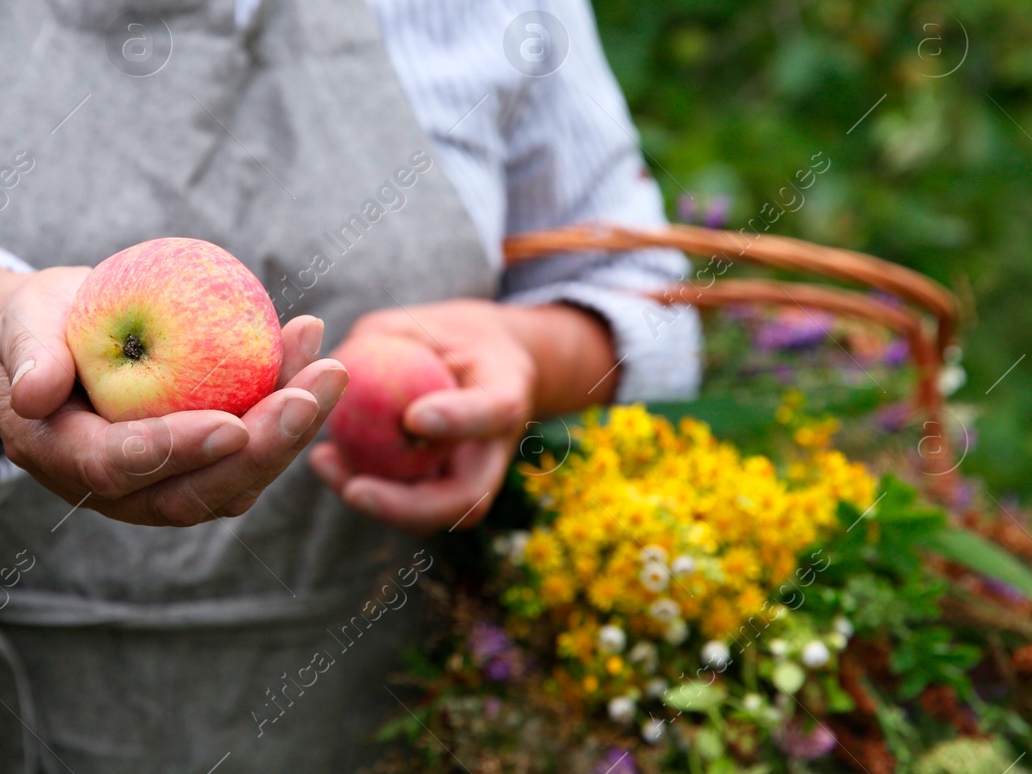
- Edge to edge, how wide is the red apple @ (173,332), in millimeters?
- 72 mm
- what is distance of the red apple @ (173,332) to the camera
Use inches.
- 23.8 in
